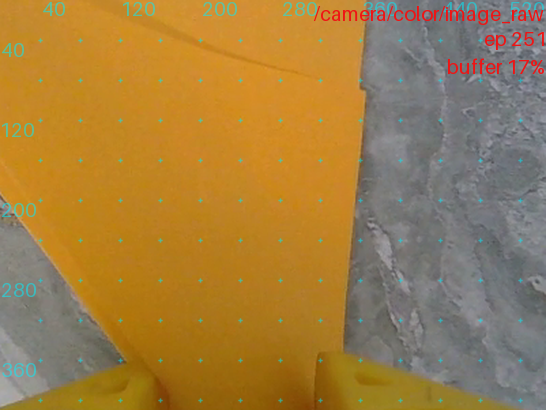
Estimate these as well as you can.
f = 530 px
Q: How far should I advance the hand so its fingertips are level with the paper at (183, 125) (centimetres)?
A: 2.9
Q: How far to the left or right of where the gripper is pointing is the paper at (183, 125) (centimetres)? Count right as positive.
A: -1.1
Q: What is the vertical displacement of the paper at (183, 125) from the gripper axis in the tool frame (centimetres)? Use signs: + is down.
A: -3.7
